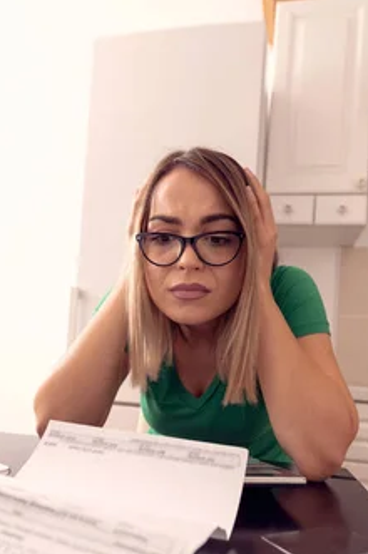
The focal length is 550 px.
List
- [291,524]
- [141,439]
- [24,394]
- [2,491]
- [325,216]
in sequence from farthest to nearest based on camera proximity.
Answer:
1. [24,394]
2. [325,216]
3. [141,439]
4. [291,524]
5. [2,491]

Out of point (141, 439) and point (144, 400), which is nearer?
point (141, 439)

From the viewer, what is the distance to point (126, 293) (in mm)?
1000

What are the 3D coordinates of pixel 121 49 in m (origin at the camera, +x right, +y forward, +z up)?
(-0.23, 2.08, 0.81)

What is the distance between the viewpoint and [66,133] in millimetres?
3010

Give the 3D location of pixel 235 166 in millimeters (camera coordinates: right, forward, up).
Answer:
(89, 990, 190)

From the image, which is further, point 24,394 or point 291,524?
point 24,394

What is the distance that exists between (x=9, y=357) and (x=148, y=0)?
1853 millimetres

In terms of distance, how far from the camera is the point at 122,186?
2.01 m

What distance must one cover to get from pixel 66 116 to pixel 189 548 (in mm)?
2991

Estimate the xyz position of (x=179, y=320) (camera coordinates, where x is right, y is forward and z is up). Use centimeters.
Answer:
(-1, 90, -7)

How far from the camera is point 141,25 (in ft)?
9.49

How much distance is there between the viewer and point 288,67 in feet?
7.27

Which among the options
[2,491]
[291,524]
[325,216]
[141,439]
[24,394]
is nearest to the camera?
[2,491]

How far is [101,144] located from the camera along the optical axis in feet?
6.74

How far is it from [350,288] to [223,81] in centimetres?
104

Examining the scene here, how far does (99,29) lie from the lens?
2.97 metres

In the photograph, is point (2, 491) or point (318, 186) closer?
point (2, 491)

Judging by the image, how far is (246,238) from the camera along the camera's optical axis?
917 millimetres

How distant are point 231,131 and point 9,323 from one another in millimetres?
1610

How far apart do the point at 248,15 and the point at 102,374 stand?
90.7 inches

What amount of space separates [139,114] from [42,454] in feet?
5.53

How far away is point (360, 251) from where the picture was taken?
2.44 meters
